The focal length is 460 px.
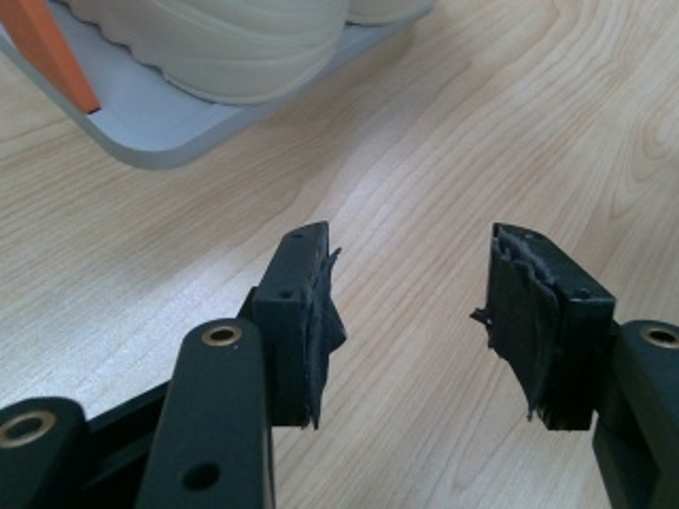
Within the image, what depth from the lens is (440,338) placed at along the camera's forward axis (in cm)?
19.6

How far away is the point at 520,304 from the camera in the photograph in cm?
8.9

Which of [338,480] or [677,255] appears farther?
[677,255]

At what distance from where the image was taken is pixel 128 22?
0.183 m

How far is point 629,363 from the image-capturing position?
66mm

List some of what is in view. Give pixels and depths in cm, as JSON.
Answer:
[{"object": "cream slipper", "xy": [234, 41], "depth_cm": 17.3}, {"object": "orange support", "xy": [47, 41], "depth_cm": 16.2}]

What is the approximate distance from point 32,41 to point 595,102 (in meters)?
0.325

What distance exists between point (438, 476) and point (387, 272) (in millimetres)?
84

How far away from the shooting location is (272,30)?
0.172 meters

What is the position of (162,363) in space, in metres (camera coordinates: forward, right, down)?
(0.161, -0.061, 0.038)

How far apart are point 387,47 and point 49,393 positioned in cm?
23.8

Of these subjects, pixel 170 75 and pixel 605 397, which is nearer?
pixel 605 397

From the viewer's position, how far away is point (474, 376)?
0.632ft

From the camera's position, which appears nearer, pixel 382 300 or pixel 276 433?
pixel 276 433

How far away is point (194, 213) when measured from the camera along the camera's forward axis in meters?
0.188

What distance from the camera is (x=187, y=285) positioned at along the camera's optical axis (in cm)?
17.5

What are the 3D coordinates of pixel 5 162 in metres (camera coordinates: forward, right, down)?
(0.175, -0.124, -0.034)
